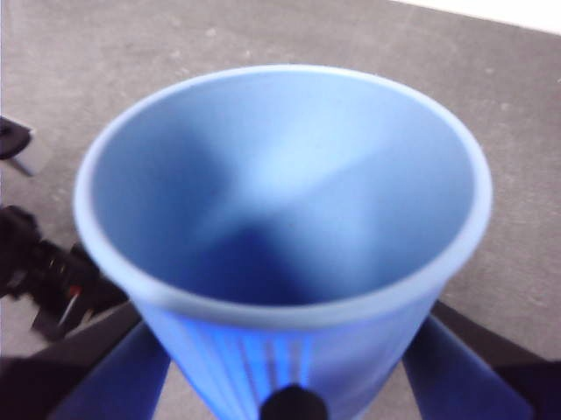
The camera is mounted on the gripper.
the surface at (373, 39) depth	56.9 cm
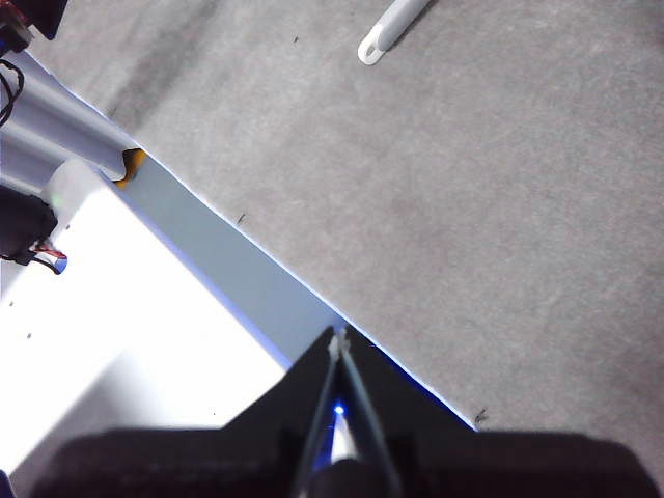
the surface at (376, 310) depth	29.0 cm
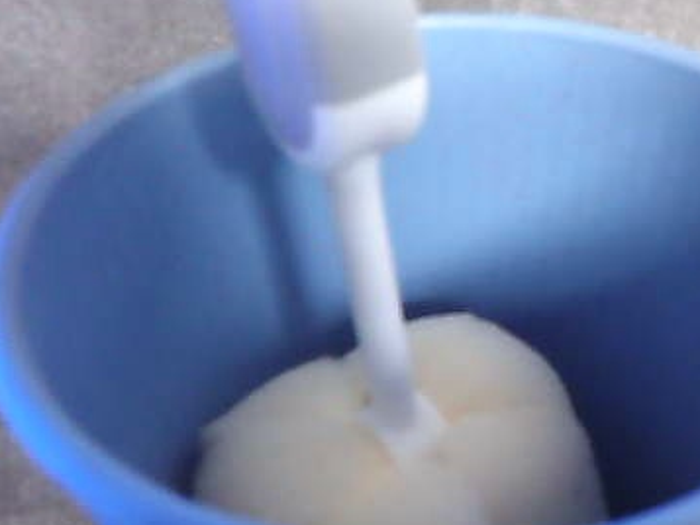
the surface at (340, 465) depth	10.3 cm
